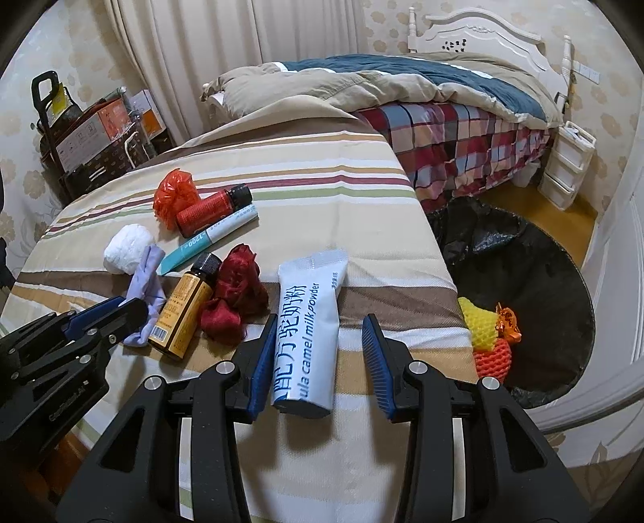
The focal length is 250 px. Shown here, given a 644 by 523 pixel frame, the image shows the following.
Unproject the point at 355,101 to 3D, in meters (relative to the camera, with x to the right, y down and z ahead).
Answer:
(0.062, -0.301, 0.401)

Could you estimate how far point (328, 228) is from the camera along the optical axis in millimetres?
180

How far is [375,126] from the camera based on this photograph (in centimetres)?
44.0

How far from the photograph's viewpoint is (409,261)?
0.153 metres

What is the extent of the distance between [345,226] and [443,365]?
11.6cm

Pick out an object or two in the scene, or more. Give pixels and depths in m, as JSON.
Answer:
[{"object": "black-lined trash bin", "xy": [535, 282], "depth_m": 0.257}, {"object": "crumpled dark red cloth", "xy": [238, 294], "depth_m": 0.130}, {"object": "white milk powder pouch", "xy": [308, 334], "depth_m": 0.092}, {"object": "yellow bottle", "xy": [183, 308], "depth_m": 0.124}]

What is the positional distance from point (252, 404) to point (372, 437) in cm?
6.3

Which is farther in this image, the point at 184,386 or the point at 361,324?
the point at 361,324

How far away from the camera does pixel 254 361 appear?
0.260 feet

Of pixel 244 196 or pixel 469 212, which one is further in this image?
pixel 469 212

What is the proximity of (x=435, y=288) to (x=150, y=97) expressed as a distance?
1977 millimetres

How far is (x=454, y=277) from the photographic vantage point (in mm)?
312

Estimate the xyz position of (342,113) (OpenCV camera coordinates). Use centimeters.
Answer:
(2.8, -20.7, 30.7)

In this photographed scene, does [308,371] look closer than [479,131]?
Yes

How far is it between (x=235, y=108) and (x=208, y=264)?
0.526m

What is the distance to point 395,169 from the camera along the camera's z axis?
0.231 metres

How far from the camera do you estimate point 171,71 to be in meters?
1.132

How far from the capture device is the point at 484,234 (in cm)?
29.7
